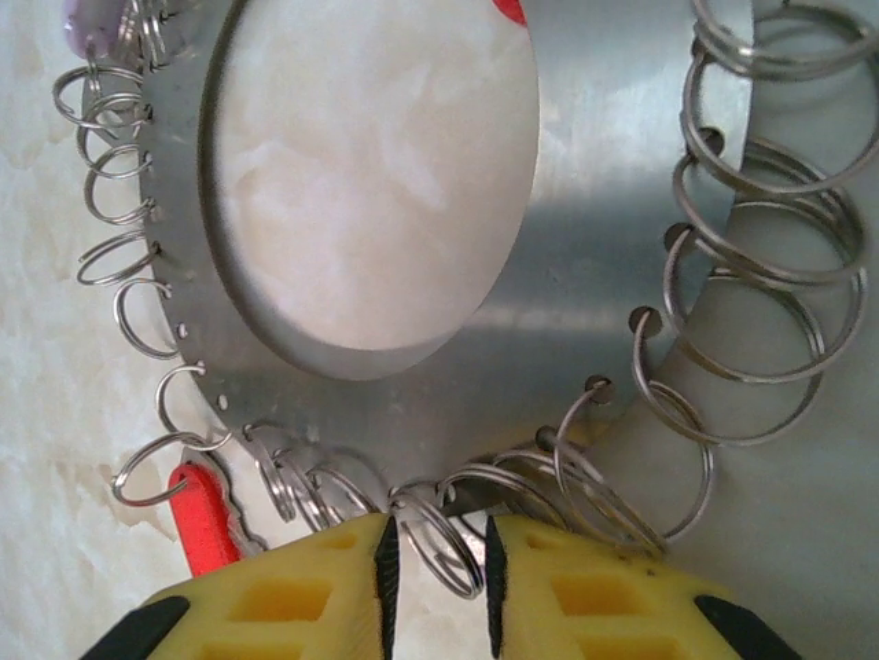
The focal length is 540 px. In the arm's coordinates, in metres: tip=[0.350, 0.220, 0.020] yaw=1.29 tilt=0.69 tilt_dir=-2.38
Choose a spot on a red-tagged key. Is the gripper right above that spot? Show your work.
Red-tagged key: at (199, 516)
Spot straight below the gripper: (460, 527)
Gap right in the image ≈ -0.082 m
Gap up in the image ≈ -0.020 m (measured parallel to the ground, though from here the point appears above the landing spot)
Image right, in the arm's axes = (cos(yaw), sin(yaw)) = (cos(1.29), sin(1.29)) = (0.277, 0.961)
Image up, in the arm's axes = (-sin(yaw), cos(yaw)) = (-0.961, 0.277)
Move = gap right · image right + gap up · image up = -0.082 · (0.277, 0.961) + (-0.020) · (-0.961, 0.277) = (-0.003, -0.084) m
New position = tip + move = (0.350, 0.220) + (-0.003, -0.084) = (0.347, 0.136) m
Length of the move = √((-0.003)² + (-0.084)²) = 0.084 m
Lined up (within 0.02 m)? 0.084 ≥ 0.02, so no
